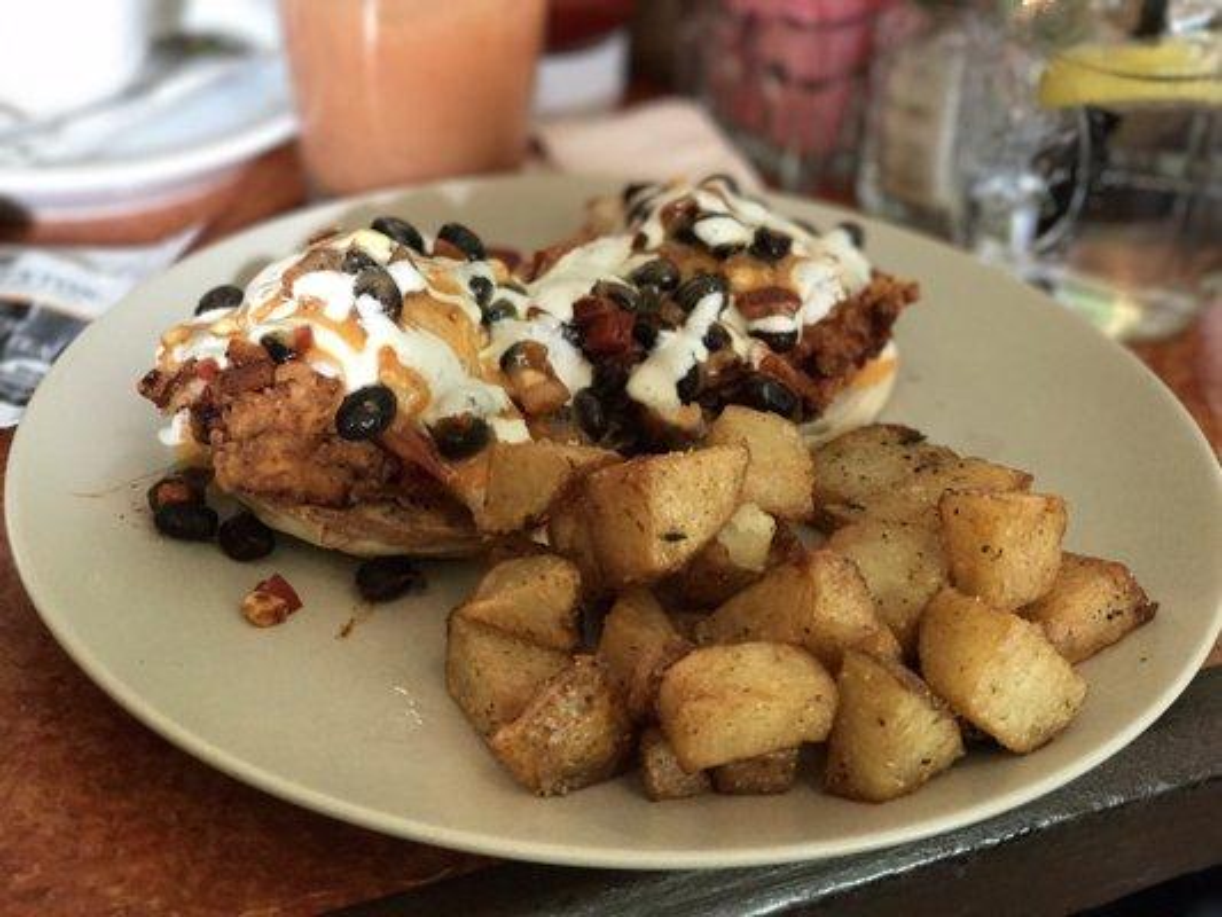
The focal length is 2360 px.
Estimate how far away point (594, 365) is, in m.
0.569
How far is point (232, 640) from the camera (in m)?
0.515
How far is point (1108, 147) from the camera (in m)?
0.692
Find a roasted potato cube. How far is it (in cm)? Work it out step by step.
Pixel: (805, 610)
Edges: (705, 620), (874, 610)
Apparent size = √((874 - 705)² + (620 - 610)²) = 169 px
Physical size ≈ 3.5 cm
Depth = focal length · physical size / apparent size = 2360 · 3.5 / 169 = 48.9 cm
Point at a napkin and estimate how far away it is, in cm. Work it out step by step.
Pixel: (645, 145)
Edges: (535, 136), (750, 166)
Apparent size = √((750 - 535)² + (166 - 136)²) = 217 px
Physical size ≈ 7.2 cm
Depth = focal length · physical size / apparent size = 2360 · 7.2 / 217 = 78.3 cm
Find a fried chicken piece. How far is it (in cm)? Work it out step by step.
Pixel: (294, 443)
Edges: (221, 418), (390, 477)
Apparent size = √((390 - 221)² + (477 - 418)²) = 179 px
Physical size ≈ 4.1 cm
Depth = focal length · physical size / apparent size = 2360 · 4.1 / 179 = 54.1 cm
